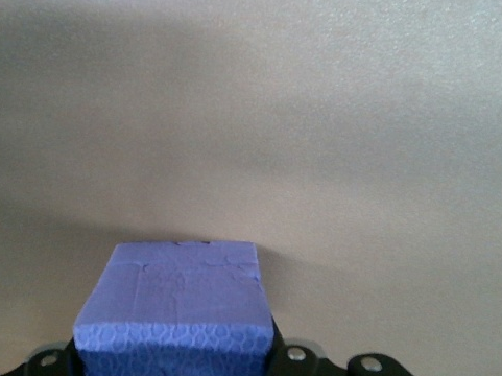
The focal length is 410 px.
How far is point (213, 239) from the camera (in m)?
0.169
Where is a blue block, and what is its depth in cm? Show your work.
Position in the image: (175, 330)
Edges: (74, 329), (272, 329)
Span in the image = 272 − 74 = 198 px
Real span ≈ 5.5 cm
Depth = focal length × real span ÷ span in the image = 410 × 5.5 ÷ 198 = 11.4 cm
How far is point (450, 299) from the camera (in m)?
0.173
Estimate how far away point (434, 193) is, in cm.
15.9
